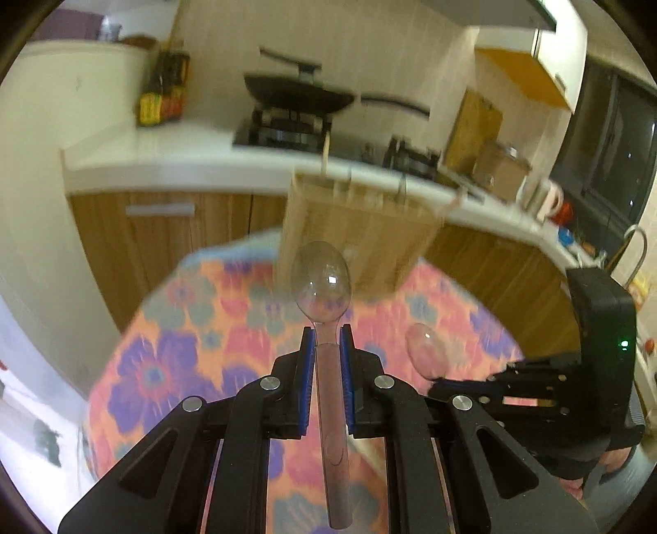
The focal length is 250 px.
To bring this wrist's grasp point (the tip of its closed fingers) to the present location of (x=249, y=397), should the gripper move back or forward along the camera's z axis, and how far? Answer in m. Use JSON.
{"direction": "back", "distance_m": 0.058}

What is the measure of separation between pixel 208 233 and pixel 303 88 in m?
0.38

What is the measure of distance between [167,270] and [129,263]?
9.8 cm

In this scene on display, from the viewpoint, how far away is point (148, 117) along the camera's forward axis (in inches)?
18.64

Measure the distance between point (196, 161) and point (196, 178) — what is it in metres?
0.03

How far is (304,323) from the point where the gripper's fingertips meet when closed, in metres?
0.17

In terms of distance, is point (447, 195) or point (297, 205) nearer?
point (297, 205)

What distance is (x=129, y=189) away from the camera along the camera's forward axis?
0.33 metres

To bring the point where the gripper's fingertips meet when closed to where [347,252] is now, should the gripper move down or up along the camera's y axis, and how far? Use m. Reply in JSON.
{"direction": "up", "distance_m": 0.058}

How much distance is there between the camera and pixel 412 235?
0.969 ft

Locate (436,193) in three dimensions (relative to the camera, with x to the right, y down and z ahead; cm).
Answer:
(25.2, -18.4, 53.0)

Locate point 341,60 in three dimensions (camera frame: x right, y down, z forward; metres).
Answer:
(0.050, -0.802, 0.708)

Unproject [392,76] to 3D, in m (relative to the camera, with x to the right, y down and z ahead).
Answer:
(0.263, -0.804, 0.783)

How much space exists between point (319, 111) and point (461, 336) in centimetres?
59.2

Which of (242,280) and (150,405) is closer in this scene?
(150,405)

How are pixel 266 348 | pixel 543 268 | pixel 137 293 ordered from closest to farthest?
pixel 266 348 → pixel 137 293 → pixel 543 268

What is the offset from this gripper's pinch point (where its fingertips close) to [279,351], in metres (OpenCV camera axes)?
(-0.053, 0.051, 0.129)

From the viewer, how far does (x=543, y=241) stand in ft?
2.44

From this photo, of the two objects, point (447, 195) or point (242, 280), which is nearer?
point (242, 280)

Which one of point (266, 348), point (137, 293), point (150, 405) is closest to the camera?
point (150, 405)

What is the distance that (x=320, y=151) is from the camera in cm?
52.3

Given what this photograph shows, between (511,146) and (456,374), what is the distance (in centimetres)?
152.0

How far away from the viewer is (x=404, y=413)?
0.212 ft

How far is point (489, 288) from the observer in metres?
0.89

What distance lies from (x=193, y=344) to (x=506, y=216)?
897 millimetres

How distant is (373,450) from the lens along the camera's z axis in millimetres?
199

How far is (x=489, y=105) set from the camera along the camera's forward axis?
2.944ft
